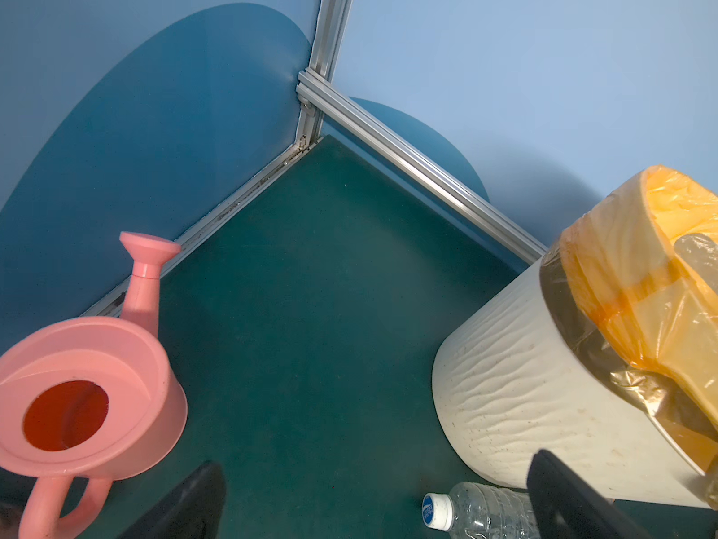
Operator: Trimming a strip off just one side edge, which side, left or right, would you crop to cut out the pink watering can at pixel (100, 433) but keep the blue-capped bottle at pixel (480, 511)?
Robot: Left
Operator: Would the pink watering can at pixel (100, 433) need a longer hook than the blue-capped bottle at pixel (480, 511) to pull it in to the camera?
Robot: No
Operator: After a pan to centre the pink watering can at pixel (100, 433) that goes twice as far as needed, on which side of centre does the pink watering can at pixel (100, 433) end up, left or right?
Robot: Right
